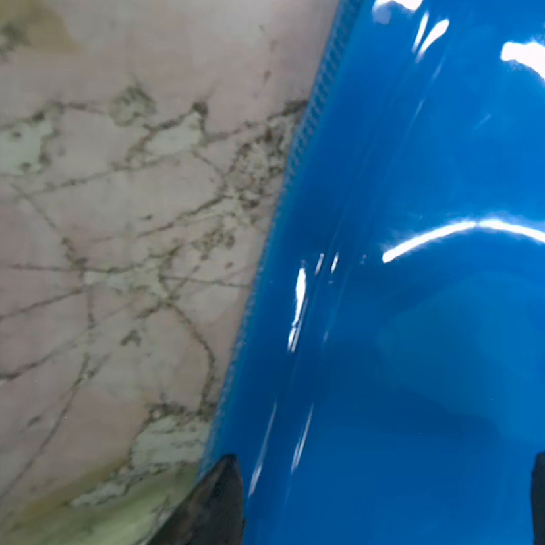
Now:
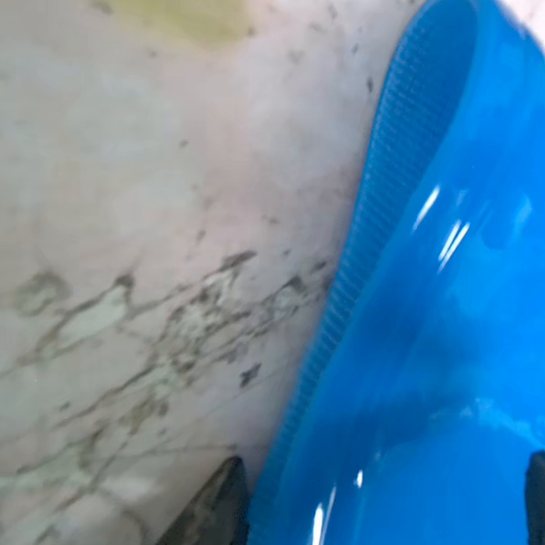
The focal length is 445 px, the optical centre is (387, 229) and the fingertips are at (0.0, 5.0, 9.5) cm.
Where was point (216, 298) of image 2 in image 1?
[279, 141]
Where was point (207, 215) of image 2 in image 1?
[272, 56]
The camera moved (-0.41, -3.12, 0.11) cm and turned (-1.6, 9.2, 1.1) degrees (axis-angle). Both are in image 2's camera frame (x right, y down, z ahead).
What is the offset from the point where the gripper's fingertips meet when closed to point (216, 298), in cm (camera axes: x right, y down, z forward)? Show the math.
Same point in image 1: (279, 141)
Lens distortion: small
Corrected for the turn = (279, 141) rotated by (1.6, -9.2, -1.1) degrees = (197, 126)
Parallax in y = 126 − 298 = -172 px
Pixels from centre = 126 − 229 = -103 px
Depth = (focal length × move down − pixels from centre × move ahead) / parallax = (445 × (-3.12) − (-103) × 0.11) / (-172) = (-1388.4 − (-11.33)) / (-172) = -1377.07 / (-172) = 8.0 cm
Right of the camera = (x − centre x) × depth / focal length = (216 − 387) × 8.0 / 445 = -3.1 cm
Down from the camera = (y − centre y) × depth / focal length = (298 − 229) × 8.0 / 445 = 1.2 cm
Offset = (right, down, depth) − fingertips = (-3.1, 1.2, 8.0) − (0.0, 5.0, 9.5) = (-3.1, -3.8, -1.5) cm
Would closing now pinch that exact spot? no
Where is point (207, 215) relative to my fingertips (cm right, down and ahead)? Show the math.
Same point in image 1: (272, 56)
Lens distortion: small
Corrected for the turn = (272, 56) rotated by (1.6, -9.2, -1.1) degrees = (186, 34)
Parallax in y = 34 − 215 = -181 px
Pixels from centre = 34 − 229 = -195 px
Depth = (focal length × move down − pixels from centre × move ahead) / parallax = (445 × (-3.12) − (-195) × 0.11) / (-181) = (-1388.4 − (-21.45)) / (-181) = -1366.95 / (-181) = 7.6 cm
Right of the camera = (x − centre x) × depth / focal length = (207 − 387) × 7.6 / 445 = -3.1 cm
Down from the camera = (y − centre y) × depth / focal length = (215 − 229) × 7.6 / 445 = -0.2 cm
Offset = (right, down, depth) − fingertips = (-3.1, -0.2, 7.6) − (0.0, 5.0, 9.5) = (-3.1, -5.2, -1.9) cm
Would closing now pinch that exact spot? no
